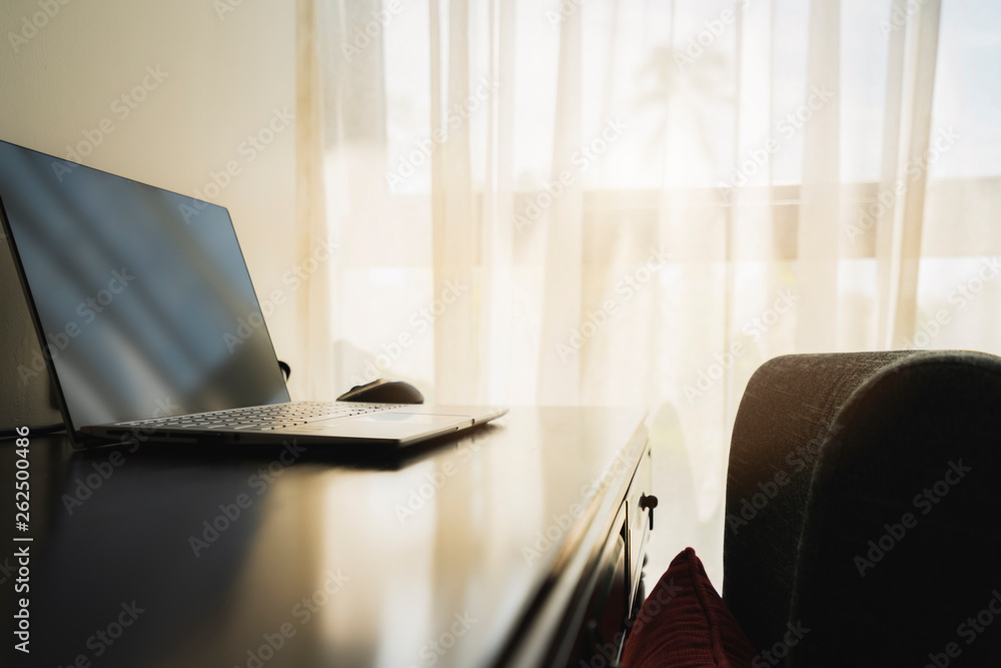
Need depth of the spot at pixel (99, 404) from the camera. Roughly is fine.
roughly 17 in

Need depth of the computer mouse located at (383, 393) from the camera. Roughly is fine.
roughly 26 in

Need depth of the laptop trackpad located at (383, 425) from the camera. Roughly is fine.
roughly 17 in

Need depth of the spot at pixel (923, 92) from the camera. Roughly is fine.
roughly 34 in

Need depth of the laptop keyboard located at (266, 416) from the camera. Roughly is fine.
roughly 18 in

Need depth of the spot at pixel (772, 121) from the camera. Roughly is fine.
roughly 35 in

